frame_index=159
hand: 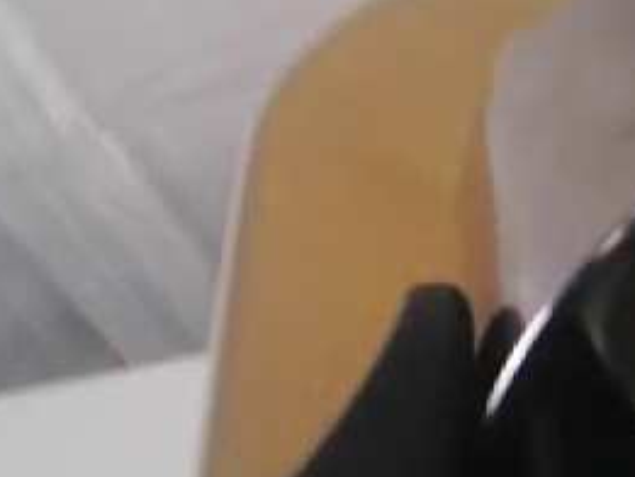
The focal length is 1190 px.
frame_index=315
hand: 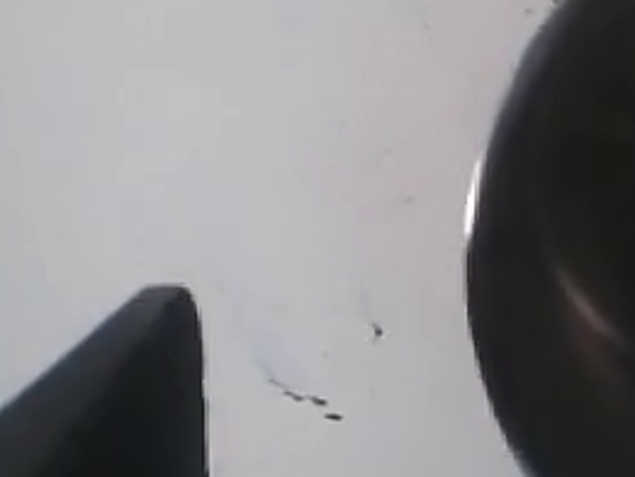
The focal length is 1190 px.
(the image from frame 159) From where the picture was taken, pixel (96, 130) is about 0.443 meters away.
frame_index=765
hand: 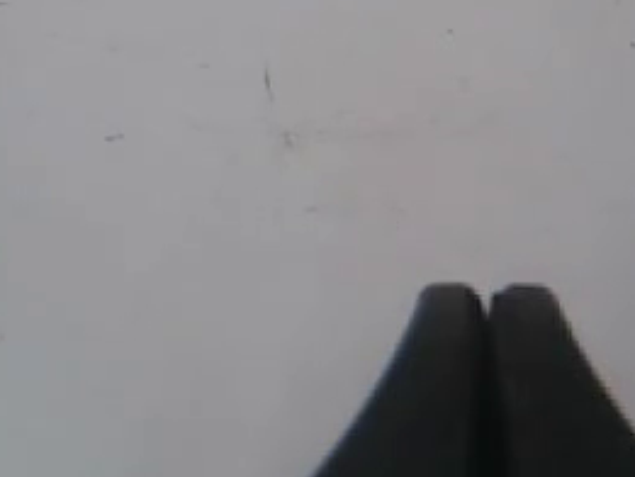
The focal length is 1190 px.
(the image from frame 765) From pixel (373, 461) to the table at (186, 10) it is 0.210 meters.
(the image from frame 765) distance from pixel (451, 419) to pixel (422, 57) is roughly 0.196 meters
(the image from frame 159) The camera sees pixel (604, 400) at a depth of 0.093 meters.
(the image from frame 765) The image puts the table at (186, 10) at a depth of 0.282 meters.
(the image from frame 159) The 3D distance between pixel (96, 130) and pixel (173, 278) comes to 0.085 meters.
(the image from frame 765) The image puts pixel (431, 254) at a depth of 0.250 meters.
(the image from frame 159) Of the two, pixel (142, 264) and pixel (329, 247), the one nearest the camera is pixel (329, 247).
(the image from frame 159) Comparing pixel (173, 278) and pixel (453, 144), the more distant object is pixel (173, 278).
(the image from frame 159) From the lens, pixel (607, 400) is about 0.093 meters away.
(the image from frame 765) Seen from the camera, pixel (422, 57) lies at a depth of 0.279 meters.
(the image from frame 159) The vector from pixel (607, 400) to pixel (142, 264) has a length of 0.415 meters.
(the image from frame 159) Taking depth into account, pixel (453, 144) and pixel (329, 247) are 0.051 meters apart.
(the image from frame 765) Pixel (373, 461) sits 0.087 meters from the camera.
